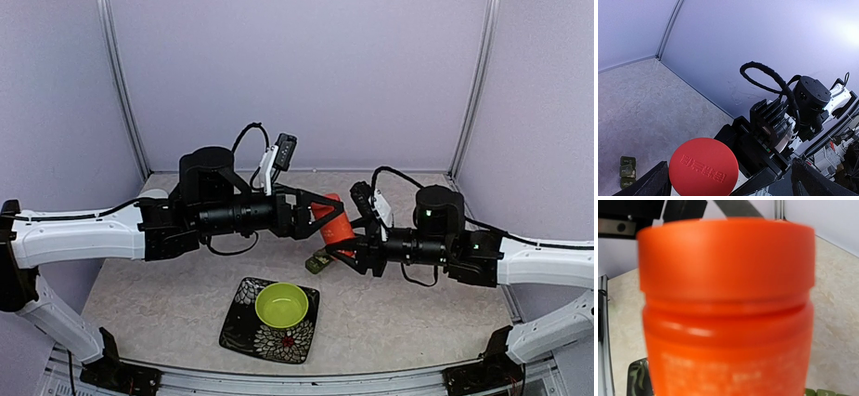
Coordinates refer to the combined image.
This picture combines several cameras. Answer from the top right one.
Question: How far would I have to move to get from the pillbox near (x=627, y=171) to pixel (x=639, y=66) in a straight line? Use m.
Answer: They're about 0.506m apart.

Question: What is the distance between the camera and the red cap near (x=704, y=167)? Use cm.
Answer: That's 8.9cm.

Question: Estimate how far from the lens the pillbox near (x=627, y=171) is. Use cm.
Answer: Estimated at 23.9cm.

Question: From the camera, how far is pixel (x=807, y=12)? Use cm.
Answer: Depth: 45.7cm.

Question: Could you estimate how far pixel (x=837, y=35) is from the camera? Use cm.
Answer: Estimated at 44.2cm.

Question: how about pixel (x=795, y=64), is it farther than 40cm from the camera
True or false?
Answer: True.

